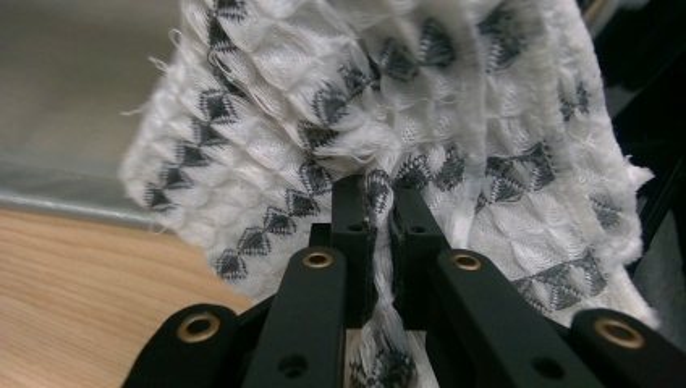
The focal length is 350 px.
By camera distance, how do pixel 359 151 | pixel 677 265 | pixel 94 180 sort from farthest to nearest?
pixel 677 265 > pixel 94 180 > pixel 359 151

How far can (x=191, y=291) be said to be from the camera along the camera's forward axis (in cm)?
18.6

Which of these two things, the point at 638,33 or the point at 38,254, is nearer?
the point at 38,254

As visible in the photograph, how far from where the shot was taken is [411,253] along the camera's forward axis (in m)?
0.08

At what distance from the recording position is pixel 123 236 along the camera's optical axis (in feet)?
0.65

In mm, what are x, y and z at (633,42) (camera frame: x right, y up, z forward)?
(1341, 696, 1610)

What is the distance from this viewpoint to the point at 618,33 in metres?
1.62

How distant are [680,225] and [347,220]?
4.824 feet

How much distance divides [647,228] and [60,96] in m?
1.35

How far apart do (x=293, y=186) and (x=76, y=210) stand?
162 mm

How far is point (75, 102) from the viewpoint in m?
0.24

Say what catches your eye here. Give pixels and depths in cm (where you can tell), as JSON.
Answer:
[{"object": "counter", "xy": [88, 283], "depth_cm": 17.9}, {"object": "white cloth", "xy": [389, 113]}]

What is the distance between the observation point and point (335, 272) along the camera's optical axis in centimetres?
6.9

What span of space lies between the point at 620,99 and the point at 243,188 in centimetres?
215.0

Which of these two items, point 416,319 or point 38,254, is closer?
point 416,319

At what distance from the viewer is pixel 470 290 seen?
64 millimetres

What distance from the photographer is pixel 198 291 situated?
18.7 centimetres

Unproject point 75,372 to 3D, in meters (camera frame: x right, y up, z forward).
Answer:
(-0.120, -0.081, 0.157)
